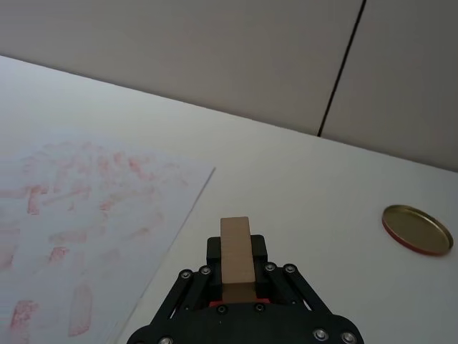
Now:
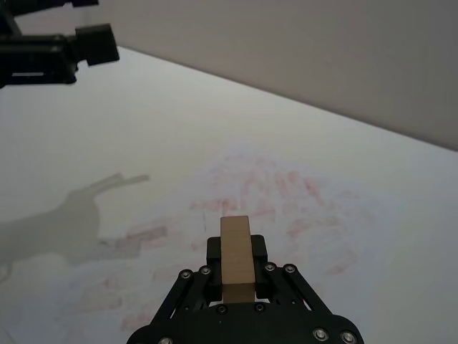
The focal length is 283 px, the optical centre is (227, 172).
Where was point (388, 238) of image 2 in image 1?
[198, 198]
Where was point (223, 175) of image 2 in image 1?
[39, 163]
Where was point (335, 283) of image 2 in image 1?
[139, 243]
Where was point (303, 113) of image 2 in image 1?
[141, 100]
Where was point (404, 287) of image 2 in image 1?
[202, 234]
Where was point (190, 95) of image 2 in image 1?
[18, 87]
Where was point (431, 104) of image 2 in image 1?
[245, 85]
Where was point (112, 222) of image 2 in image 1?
out of view
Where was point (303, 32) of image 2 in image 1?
[131, 22]
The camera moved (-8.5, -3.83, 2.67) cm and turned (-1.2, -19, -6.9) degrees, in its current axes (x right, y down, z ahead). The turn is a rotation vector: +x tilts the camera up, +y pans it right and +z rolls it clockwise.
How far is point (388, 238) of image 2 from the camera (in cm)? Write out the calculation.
Same point in image 1: (198, 198)
Lens distortion: small
Corrected for the turn = (198, 198) rotated by (1.2, 19, 6.9) degrees = (290, 194)
Shift in x = 290 - 388 = -98 px
Pixels from centre = 290 - 227 = 63 px
Depth = (focal length * move right - pixels from centre * move ahead) / shift = (283 * (-8.5) - 63 * 2.67) / (-98) = (-2405.5 - 168.21) / (-98) = -2573.71 / (-98) = 26.3 cm
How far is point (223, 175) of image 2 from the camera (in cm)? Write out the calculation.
Same point in image 1: (39, 163)
Lens distortion: small
Corrected for the turn = (39, 163) rotated by (1.2, 19, 6.9) degrees = (155, 144)
Shift in x = 155 - 223 = -68 px
Pixels from centre = 155 - 227 = -72 px
Depth = (focal length * move right - pixels from centre * move ahead) / shift = (283 * (-8.5) - (-72) * 2.67) / (-68) = (-2405.5 - (-192.24)) / (-68) = -2213.26 / (-68) = 32.5 cm
